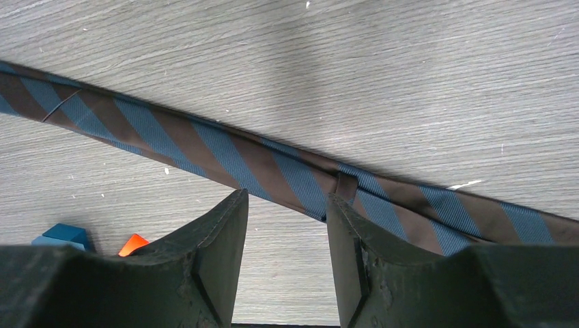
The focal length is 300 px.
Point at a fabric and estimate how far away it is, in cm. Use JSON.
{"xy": [441, 219], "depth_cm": 22.1}
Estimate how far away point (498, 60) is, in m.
0.179
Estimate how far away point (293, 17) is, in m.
0.189
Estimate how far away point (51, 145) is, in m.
0.268
